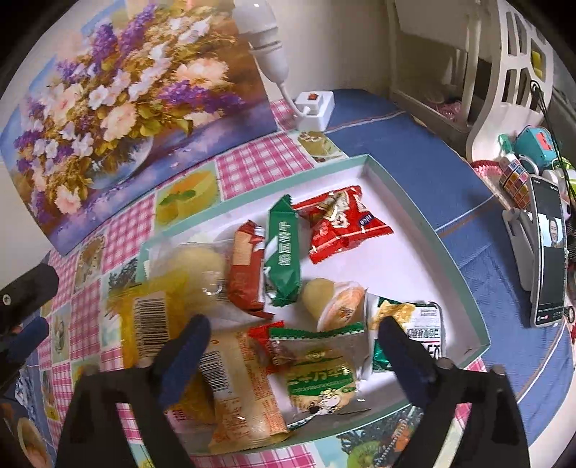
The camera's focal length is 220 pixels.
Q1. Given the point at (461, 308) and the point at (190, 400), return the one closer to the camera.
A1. point at (190, 400)

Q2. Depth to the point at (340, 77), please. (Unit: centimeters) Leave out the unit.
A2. 37.5

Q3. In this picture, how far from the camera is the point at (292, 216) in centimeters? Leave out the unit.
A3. 18.4

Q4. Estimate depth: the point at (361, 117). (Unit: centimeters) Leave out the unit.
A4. 32.3

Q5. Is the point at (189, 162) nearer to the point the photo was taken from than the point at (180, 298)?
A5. Nope

